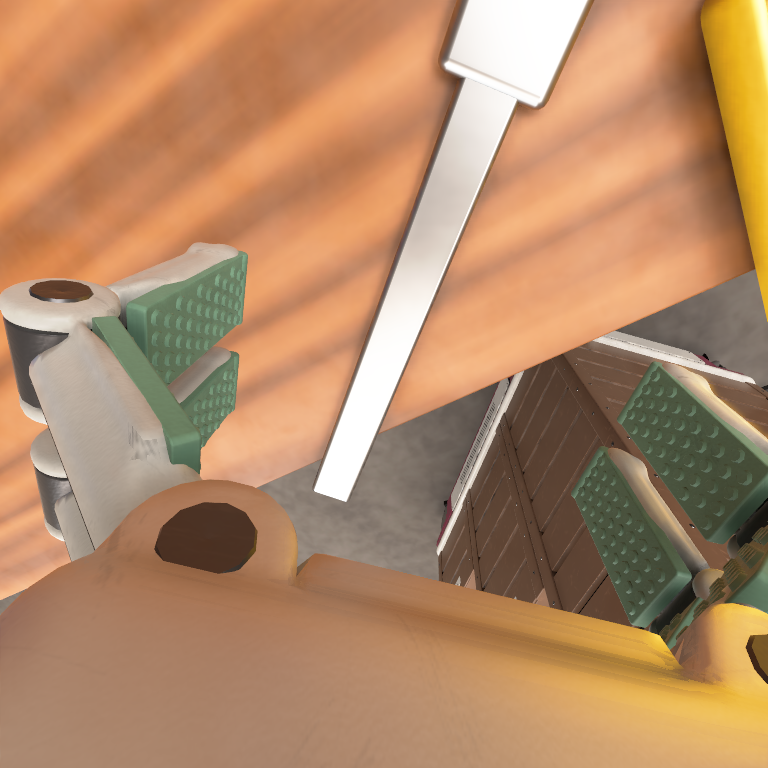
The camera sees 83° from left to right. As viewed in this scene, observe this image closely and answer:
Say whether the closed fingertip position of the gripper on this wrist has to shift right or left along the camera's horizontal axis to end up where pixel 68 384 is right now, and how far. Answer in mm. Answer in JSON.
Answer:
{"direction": "left", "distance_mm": 56}

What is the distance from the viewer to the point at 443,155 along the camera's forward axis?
0.20 m

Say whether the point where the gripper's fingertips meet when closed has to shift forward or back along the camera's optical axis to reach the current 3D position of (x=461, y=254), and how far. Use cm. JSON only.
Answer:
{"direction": "forward", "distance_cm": 9.4}

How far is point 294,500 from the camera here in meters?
1.50

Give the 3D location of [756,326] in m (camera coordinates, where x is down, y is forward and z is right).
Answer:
(-0.140, 1.060, 0.909)

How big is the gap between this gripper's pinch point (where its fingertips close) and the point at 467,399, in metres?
1.13

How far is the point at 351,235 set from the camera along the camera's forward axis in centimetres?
22.3

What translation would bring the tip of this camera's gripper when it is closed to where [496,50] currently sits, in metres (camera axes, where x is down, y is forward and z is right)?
(-0.134, 0.045, 0.032)

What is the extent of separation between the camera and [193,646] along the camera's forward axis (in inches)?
1.14

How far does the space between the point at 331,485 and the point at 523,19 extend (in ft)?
0.86

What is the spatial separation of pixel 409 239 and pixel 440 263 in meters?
0.02

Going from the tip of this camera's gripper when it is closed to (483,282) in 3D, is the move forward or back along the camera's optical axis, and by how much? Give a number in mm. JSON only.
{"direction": "forward", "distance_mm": 100}

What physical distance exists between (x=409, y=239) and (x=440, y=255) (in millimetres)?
17

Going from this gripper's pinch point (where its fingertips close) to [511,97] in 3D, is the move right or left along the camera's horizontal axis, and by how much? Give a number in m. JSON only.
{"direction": "right", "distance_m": 0.041}

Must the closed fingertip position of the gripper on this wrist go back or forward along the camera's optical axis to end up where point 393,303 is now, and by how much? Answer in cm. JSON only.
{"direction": "forward", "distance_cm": 10.2}

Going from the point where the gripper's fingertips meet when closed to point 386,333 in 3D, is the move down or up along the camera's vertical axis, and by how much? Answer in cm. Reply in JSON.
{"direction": "up", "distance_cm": 2.8}

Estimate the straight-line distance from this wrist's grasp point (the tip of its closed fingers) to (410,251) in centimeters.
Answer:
11.0

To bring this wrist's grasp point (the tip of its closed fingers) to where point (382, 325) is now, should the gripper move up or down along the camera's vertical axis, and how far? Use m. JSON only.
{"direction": "up", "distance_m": 0.032}

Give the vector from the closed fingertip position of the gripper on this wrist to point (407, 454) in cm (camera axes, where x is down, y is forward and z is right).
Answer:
(21.9, 122.4, 6.0)

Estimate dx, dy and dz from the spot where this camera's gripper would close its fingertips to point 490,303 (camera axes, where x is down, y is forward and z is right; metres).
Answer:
(-0.044, 0.105, 0.044)
